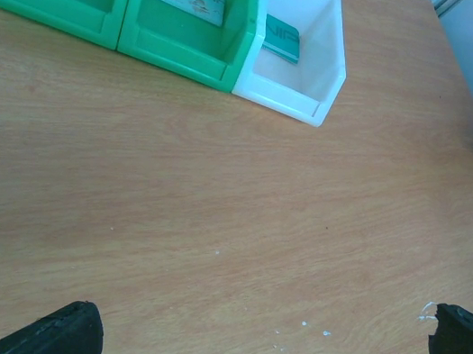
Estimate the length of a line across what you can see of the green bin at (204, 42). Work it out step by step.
Physical span ~ 12.1 cm
Edge pixels: (127, 9), (252, 40)
Apparent span = sqrt((252 - 127)**2 + (40 - 9)**2) = 129 px
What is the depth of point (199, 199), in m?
0.354
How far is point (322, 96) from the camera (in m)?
0.428
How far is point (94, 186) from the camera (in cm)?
30.9
